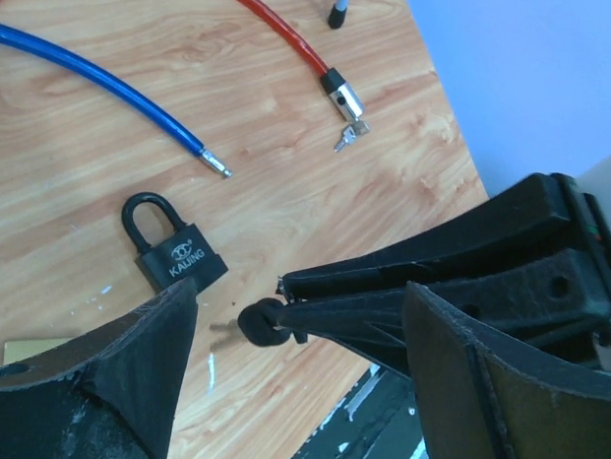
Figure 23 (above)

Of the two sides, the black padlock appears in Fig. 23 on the left.
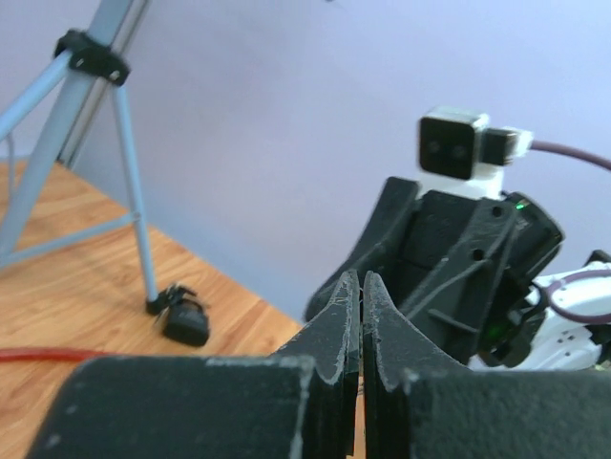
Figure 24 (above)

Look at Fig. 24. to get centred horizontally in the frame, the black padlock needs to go right.
